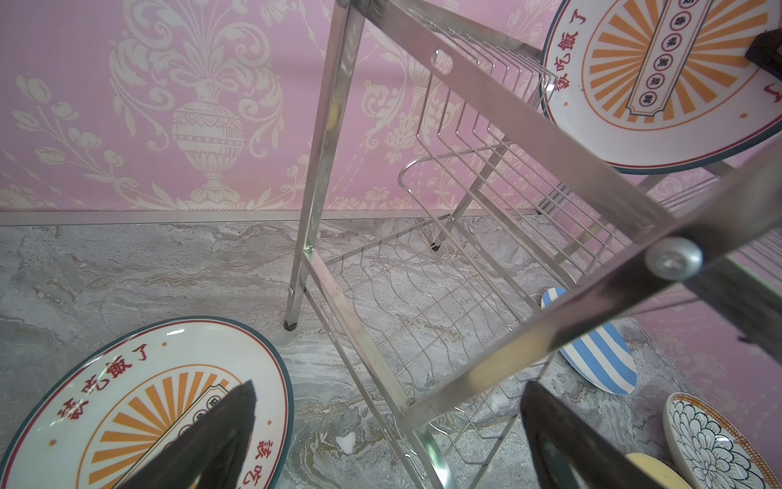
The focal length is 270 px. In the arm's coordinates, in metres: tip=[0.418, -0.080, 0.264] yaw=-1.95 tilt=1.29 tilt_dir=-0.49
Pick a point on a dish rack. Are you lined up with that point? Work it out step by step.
Dish rack: pixel (444, 335)
Where the gripper would land if lowered vertically: (294, 487)
Gap right in the picture ≈ 0.188 m
Gap up in the picture ≈ 0.178 m
Picture right, in the arm's axes = (cos(yaw), sin(yaw)) = (cos(-1.95), sin(-1.95)) = (-0.370, -0.929)
Picture up, in the arm's axes = (-sin(yaw), cos(yaw)) = (0.929, -0.370)
Move = gap right * picture right + gap up * picture up = 0.188 * (-0.370, -0.929) + 0.178 * (0.929, -0.370) = (0.096, -0.241) m
Goal = tip + move = (0.418, -0.080) + (0.096, -0.241) = (0.514, -0.321) m
Length of the move = sqrt(0.096^2 + (-0.241)^2) = 0.259 m
Lined up (within 0.02 m)? 0.259 >= 0.02, so no
